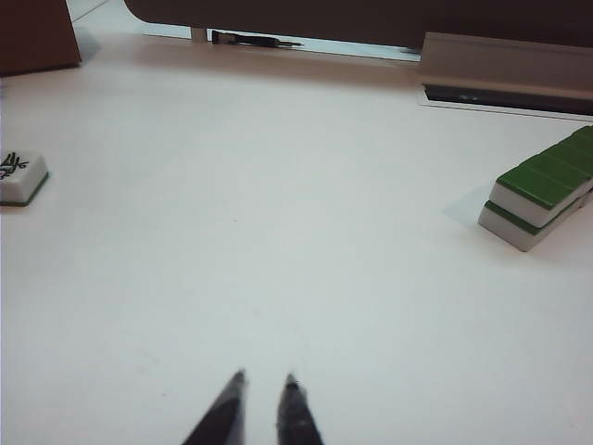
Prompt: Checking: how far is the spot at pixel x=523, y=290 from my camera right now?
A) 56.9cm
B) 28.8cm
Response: B)

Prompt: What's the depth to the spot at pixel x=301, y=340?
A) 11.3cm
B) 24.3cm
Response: B)

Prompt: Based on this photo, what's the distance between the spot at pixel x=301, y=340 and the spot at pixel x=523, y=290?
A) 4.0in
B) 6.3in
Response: B)

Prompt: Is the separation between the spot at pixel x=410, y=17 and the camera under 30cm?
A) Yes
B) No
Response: B)

